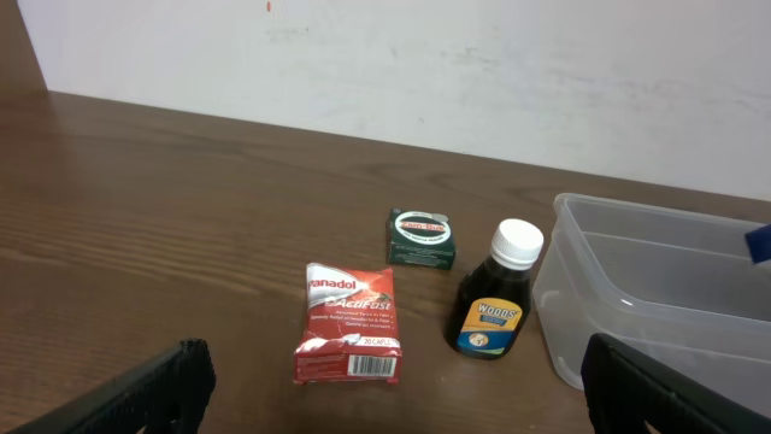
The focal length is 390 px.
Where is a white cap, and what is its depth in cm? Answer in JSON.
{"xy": [518, 240], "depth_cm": 23.9}
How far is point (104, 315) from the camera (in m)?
0.285
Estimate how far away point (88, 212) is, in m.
0.379
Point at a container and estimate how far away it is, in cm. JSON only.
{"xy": [652, 281], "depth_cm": 36.6}
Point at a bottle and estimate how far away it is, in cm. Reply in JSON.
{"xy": [490, 309], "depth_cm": 26.6}
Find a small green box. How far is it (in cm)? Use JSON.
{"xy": [422, 242], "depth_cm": 36.8}
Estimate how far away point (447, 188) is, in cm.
51.6
